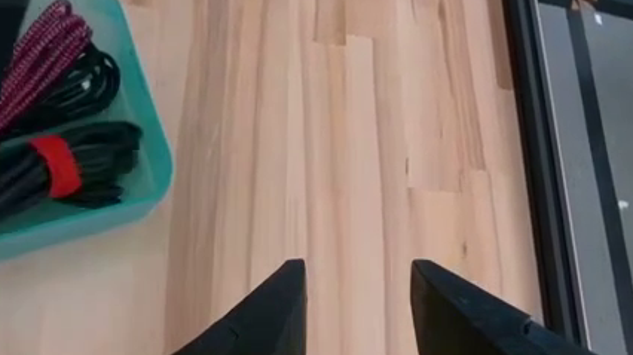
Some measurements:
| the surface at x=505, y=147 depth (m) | 0.397 |
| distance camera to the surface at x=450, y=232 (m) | 0.358 |
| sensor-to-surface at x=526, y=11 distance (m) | 0.429 |
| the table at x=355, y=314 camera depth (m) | 0.319 |
